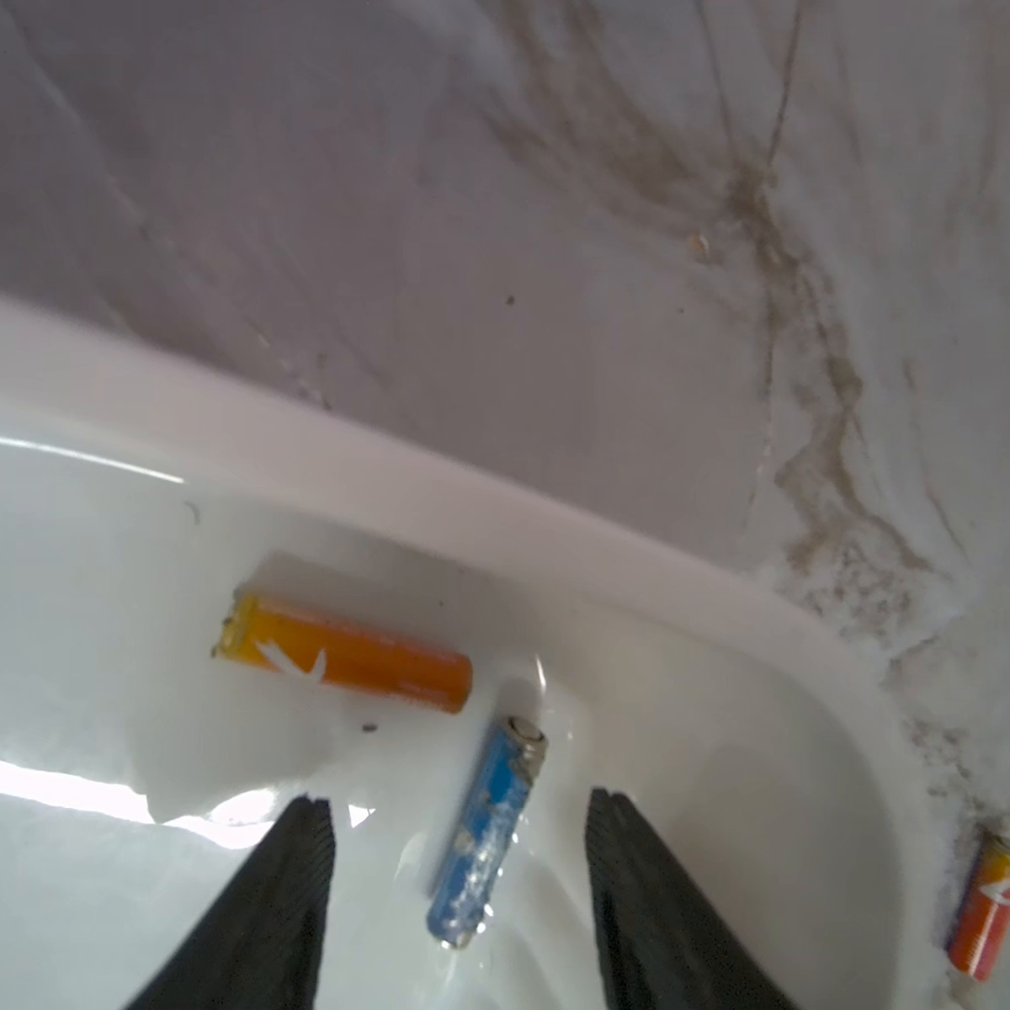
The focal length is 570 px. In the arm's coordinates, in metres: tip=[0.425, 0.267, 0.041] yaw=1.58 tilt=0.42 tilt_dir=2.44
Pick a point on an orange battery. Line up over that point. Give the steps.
Orange battery: at (348, 661)
Going straight down, the gripper lands at: (440, 760)
Offset right in the picture ≈ -0.019 m
Offset up in the picture ≈ 0.024 m
Picture right, in the arm's axes = (cos(yaw), sin(yaw)) = (cos(1.58), sin(1.58)) = (-0.009, 1.000)
Picture up, in the arm's axes = (-sin(yaw), cos(yaw)) = (-1.000, -0.009)
Move = offset right × picture right + offset up × picture up = -0.019 × (-0.009, 1.000) + 0.024 × (-1.000, -0.009) = (-0.024, -0.019) m
New position = tip + move = (0.425, 0.267) + (-0.024, -0.019) = (0.401, 0.248) m
Length of the move = √((-0.024)² + (-0.019)²) = 0.031 m
Lined up already (within 0.02 m)? 0.031 ≥ 0.02, so no
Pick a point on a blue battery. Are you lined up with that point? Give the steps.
Blue battery: at (488, 830)
Going straight down, the gripper lands at: (440, 760)
Offset right in the picture ≈ 0.009 m
Offset up in the picture ≈ -0.013 m
Picture right, in the arm's axes = (cos(yaw), sin(yaw)) = (cos(1.58), sin(1.58)) = (-0.009, 1.000)
Picture up, in the arm's axes = (-sin(yaw), cos(yaw)) = (-1.000, -0.009)
Move = offset right × picture right + offset up × picture up = 0.009 × (-0.009, 1.000) + (-0.013) × (-1.000, -0.009) = (0.013, 0.009) m
New position = tip + move = (0.425, 0.267) + (0.013, 0.009) = (0.438, 0.276) m
Length of the move = √(0.013² + 0.009²) = 0.016 m
Lined up (within 0.02 m)? 0.016 < 0.02, so yes
